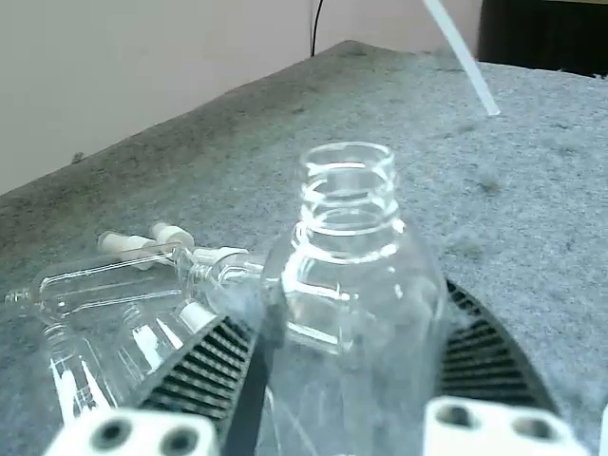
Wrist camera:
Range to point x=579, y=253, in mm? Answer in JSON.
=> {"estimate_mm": 286}
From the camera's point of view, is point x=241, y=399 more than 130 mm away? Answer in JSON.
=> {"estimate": false}
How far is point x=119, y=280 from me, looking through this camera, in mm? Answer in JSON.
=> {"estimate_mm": 305}
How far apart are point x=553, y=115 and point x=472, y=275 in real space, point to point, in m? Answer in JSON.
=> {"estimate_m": 0.26}
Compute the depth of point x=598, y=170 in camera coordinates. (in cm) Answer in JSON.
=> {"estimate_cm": 36}
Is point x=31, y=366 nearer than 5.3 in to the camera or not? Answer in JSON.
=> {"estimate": false}
